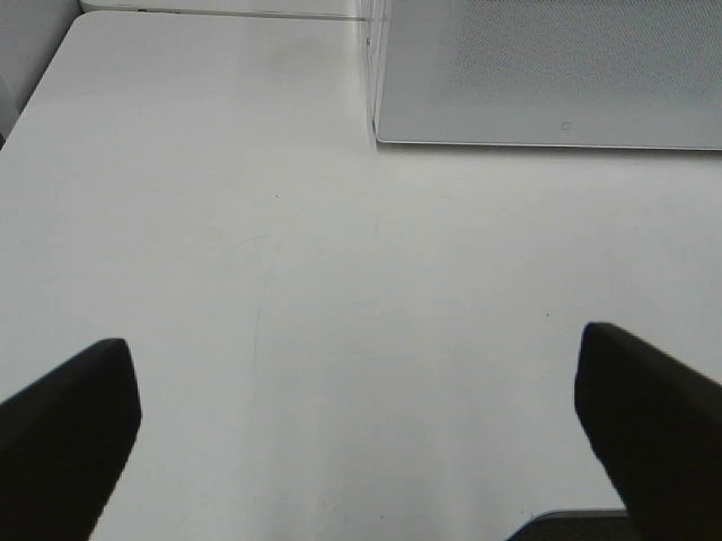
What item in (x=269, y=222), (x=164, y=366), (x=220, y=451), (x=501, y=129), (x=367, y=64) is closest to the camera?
(x=220, y=451)

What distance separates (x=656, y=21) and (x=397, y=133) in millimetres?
230

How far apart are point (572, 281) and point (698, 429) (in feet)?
1.282

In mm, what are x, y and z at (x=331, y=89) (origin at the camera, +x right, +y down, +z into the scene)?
(-31, -174, 619)

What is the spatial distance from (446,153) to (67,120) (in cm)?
38.3

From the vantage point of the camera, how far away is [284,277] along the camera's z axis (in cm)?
44.8

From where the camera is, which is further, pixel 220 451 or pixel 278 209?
pixel 278 209

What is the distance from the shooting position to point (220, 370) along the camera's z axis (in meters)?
0.392

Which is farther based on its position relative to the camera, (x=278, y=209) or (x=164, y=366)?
(x=278, y=209)

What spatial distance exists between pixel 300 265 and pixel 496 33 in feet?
0.815

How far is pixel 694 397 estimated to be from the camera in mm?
87

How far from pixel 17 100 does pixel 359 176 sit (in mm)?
372

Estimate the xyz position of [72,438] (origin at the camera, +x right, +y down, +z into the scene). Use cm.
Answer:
(-4.9, 3.3, 9.7)

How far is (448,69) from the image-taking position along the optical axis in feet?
1.589

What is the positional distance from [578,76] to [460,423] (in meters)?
0.319

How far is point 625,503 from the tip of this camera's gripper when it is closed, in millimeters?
55

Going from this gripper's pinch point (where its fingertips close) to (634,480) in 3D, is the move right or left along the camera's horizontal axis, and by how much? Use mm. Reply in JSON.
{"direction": "right", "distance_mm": 50}

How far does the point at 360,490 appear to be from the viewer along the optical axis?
0.342 metres

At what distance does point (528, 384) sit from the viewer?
394 mm

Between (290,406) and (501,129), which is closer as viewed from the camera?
(290,406)

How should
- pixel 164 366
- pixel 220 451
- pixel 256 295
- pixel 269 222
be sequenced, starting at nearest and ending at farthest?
1. pixel 220 451
2. pixel 164 366
3. pixel 256 295
4. pixel 269 222

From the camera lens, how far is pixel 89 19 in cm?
69.7

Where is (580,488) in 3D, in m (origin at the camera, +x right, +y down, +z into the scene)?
(0.138, 0.151, 0.350)

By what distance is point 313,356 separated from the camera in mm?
402

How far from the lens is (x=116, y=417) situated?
111 millimetres

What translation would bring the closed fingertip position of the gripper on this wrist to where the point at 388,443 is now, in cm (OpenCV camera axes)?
(1.9, 9.7, 24.2)

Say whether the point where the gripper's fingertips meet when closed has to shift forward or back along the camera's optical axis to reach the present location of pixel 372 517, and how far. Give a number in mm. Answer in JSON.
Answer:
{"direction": "forward", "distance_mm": 212}
